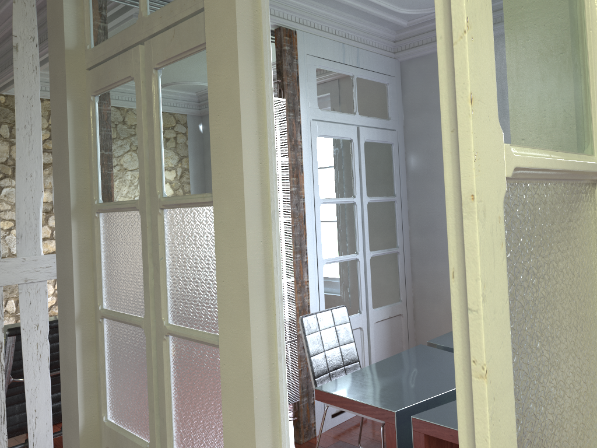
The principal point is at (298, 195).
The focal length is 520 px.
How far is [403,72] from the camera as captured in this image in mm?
4469

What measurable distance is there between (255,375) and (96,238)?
1126 millimetres

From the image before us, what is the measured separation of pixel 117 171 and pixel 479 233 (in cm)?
178

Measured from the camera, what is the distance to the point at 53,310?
5168 millimetres

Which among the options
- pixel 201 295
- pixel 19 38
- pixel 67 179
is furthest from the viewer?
pixel 19 38

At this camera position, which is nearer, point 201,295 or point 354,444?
point 201,295

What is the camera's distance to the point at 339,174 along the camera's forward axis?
3.85 m

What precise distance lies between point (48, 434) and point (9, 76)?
3.20 metres

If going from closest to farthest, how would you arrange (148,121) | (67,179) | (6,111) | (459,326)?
1. (459,326)
2. (148,121)
3. (67,179)
4. (6,111)

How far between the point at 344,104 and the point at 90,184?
319cm

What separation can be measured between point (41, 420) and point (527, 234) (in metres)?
2.51

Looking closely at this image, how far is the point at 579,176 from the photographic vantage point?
698mm

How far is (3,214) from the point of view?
4887 mm

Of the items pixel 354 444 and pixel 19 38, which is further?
pixel 354 444

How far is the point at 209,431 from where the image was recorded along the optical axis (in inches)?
63.3

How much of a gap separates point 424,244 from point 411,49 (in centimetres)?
164

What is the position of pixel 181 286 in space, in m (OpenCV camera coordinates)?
(-0.39, 0.30, 1.70)

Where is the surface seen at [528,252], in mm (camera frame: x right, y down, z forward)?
(256, 64, 575)

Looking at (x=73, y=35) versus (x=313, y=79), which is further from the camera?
(x=313, y=79)

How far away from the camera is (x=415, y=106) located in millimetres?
4392

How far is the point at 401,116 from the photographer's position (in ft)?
14.6

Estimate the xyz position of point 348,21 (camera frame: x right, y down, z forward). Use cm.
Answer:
(38, -132, 394)

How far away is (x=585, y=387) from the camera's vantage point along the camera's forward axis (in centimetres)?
69
